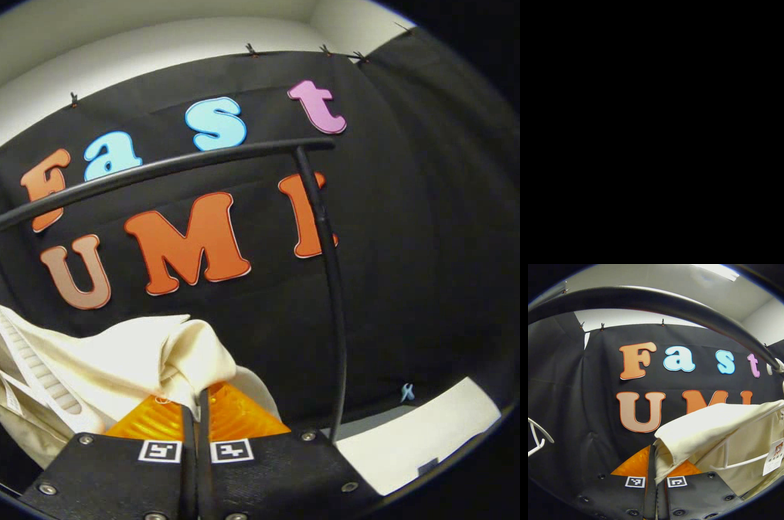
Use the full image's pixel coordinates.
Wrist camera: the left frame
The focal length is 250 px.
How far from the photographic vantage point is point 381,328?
95.5 centimetres

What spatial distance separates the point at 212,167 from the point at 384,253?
2.435 ft

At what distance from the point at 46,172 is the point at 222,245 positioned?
821 millimetres

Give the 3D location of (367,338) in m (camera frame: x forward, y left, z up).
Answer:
(0.951, -0.484, -0.369)

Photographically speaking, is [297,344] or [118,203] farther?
[297,344]

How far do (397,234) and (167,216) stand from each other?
888 millimetres

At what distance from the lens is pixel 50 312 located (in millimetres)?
741

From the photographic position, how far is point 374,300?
0.925 metres

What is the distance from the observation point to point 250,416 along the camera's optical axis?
0.086m

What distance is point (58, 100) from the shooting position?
1.958 feet

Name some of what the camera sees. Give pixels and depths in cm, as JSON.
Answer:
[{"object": "upright black post", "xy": [333, 287], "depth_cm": 31.9}, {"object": "rail", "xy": [161, 170], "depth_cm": 21.7}]

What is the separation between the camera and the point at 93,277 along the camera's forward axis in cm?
75.6

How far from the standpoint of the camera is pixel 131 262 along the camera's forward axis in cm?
77.1

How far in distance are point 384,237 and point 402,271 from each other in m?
0.191

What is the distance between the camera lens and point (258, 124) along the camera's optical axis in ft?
2.490

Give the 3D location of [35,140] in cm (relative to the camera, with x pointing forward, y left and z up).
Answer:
(61.7, 92.7, 62.6)

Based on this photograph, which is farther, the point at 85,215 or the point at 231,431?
the point at 85,215
